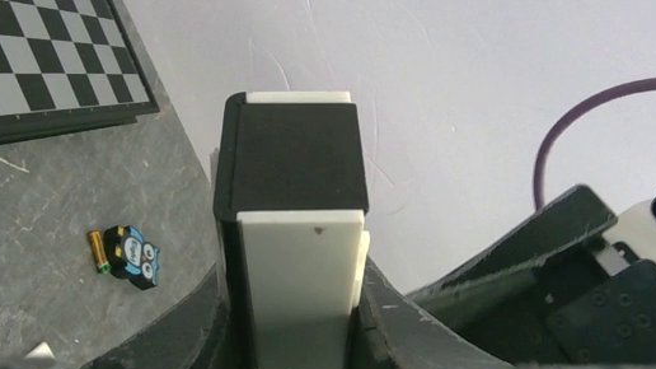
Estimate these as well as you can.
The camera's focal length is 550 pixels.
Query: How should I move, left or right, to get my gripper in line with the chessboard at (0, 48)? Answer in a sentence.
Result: Measured against the claw, the chessboard lies left.
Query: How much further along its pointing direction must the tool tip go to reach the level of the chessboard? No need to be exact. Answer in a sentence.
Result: In the pointing direction, the distance still to close between the jaws and the chessboard is 31 cm.
